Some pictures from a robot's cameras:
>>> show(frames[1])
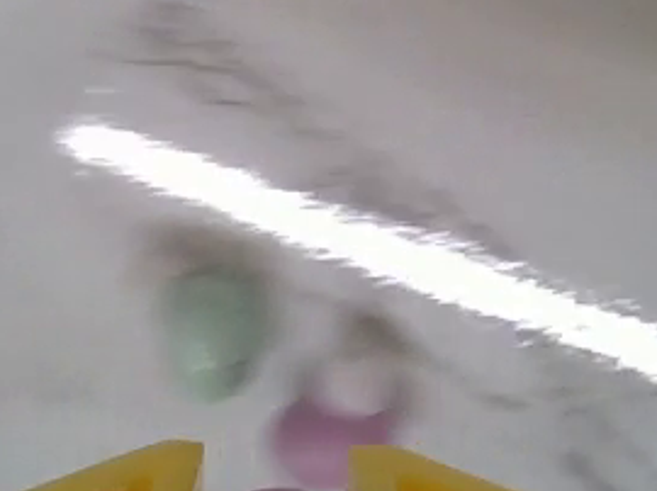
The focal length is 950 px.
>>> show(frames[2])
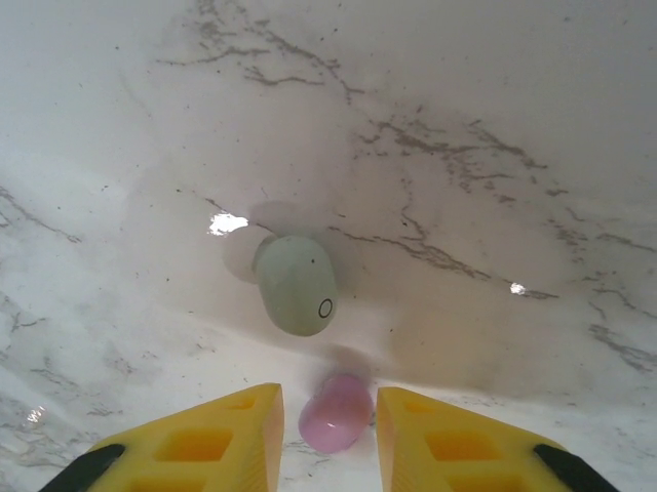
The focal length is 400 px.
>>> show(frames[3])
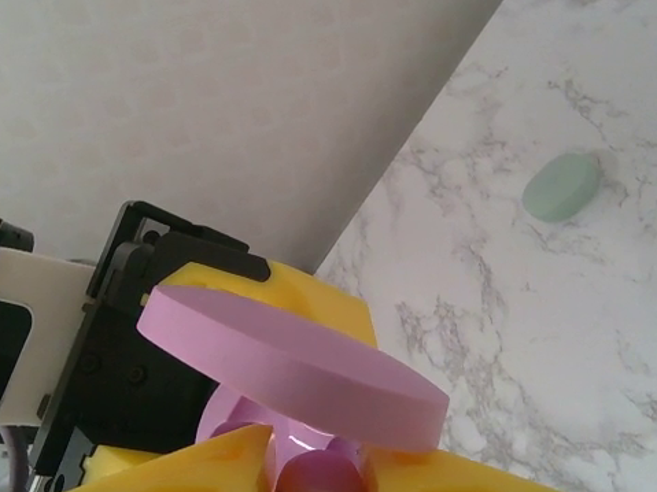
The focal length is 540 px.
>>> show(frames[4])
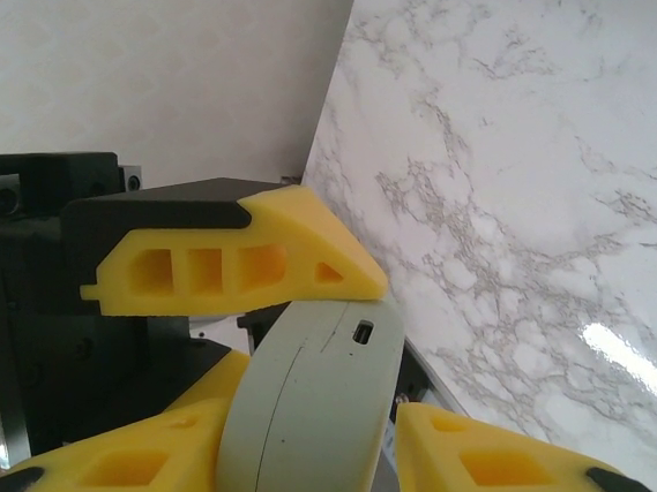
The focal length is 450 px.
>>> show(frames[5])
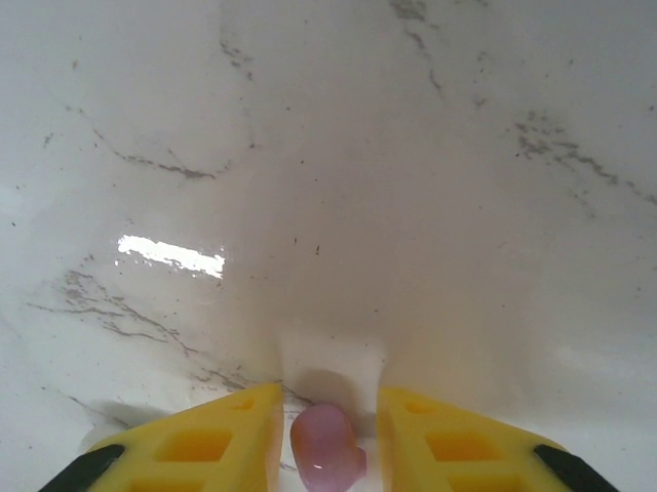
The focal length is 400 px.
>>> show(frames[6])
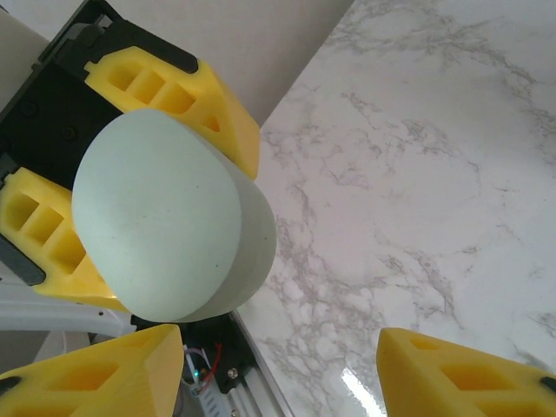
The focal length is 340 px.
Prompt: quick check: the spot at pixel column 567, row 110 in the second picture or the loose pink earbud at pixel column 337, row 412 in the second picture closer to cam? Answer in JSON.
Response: {"answer": "spot at pixel column 567, row 110 in the second picture"}

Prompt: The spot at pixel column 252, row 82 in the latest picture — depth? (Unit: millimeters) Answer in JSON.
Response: {"answer_mm": 703}

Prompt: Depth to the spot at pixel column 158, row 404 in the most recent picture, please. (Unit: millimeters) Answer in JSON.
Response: {"answer_mm": 77}

